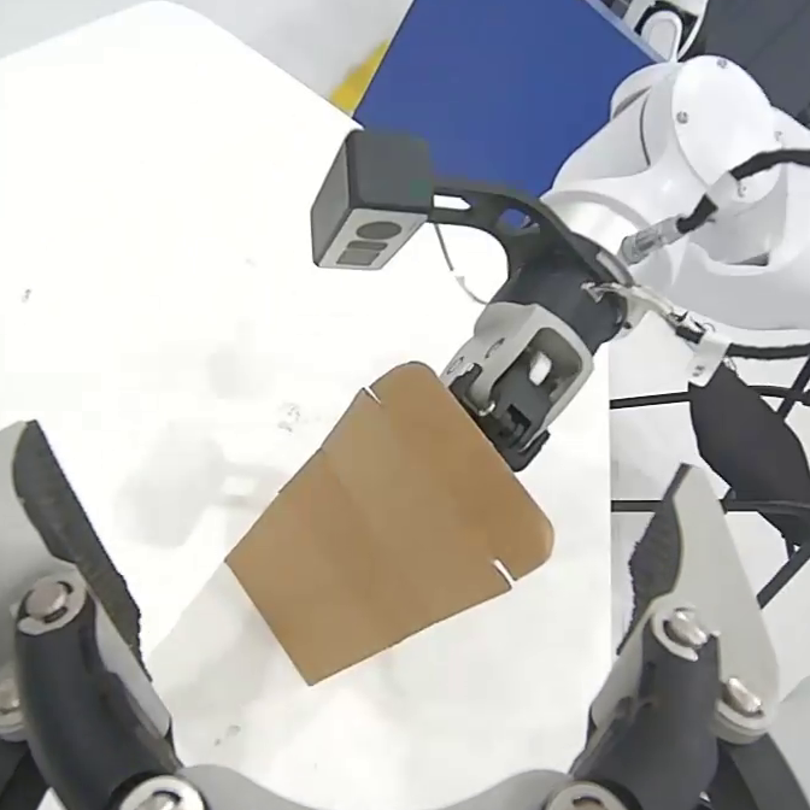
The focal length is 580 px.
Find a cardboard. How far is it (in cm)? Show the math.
Position in the image: (404, 524)
Edges: (316, 454), (442, 620)
Size in pixels = √((442 − 316)² + (620 − 454)²) = 208 px
Physical size ≈ 7.6 cm
Depth = focal length × physical size / size in pixels = 580 × 7.6 / 208 = 21.2 cm
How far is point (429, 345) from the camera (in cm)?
48.8
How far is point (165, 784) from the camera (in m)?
0.060
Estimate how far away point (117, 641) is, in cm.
7.6
